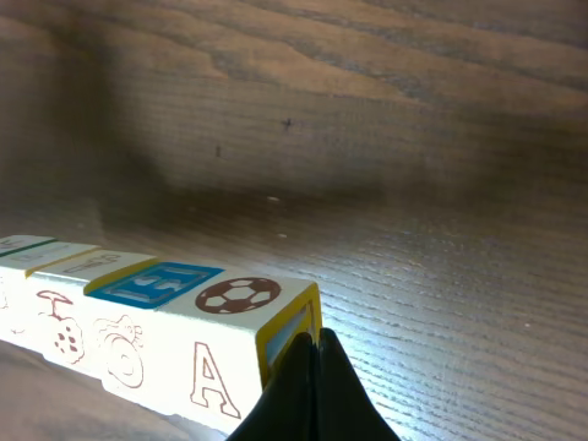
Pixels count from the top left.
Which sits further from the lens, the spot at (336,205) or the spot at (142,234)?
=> spot at (142,234)
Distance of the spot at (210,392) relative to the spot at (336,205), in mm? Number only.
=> 102
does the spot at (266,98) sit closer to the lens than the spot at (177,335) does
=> no
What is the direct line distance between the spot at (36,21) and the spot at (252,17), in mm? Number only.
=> 144
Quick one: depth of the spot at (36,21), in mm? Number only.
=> 238
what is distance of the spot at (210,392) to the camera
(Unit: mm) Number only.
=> 97
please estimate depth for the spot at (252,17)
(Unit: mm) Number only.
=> 191
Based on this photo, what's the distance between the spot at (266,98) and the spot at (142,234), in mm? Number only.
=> 96
